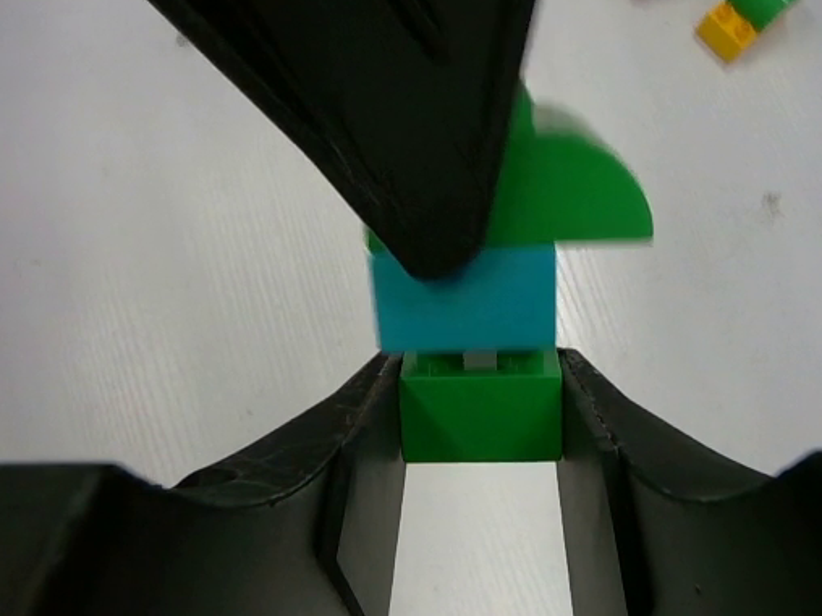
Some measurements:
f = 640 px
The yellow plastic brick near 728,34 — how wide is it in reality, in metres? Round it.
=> 0.03 m
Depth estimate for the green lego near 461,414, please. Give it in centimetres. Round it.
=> 12 cm
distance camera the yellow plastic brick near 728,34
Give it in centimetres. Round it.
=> 39 cm
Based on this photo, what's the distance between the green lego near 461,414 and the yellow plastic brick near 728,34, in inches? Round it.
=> 14 in
